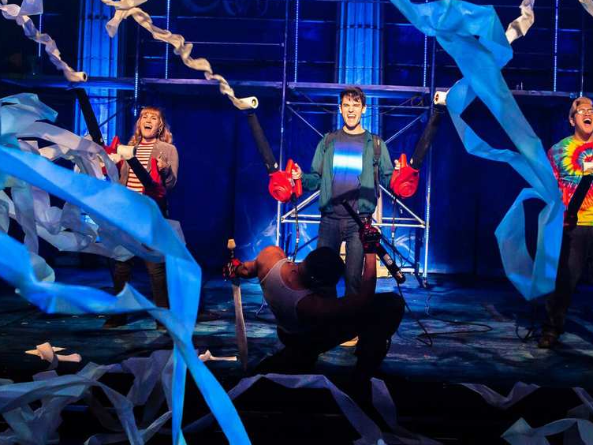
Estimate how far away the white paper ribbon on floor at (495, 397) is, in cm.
359.6
